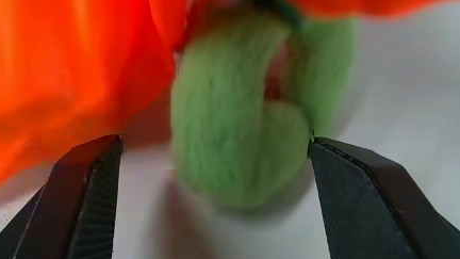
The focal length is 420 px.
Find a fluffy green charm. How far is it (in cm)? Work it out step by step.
Pixel: (240, 140)
Edge pixels: (221, 204), (280, 17)
Size in the image = sqrt((280 - 221)**2 + (204 - 17)**2) = 196 px
True size ~ 4.6 cm
Distance from the camera = focal length * true size / size in the image = 420 * 4.6 / 196 = 9.9 cm
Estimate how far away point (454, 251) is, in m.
0.061
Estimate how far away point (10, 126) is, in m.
0.110
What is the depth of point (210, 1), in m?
0.095
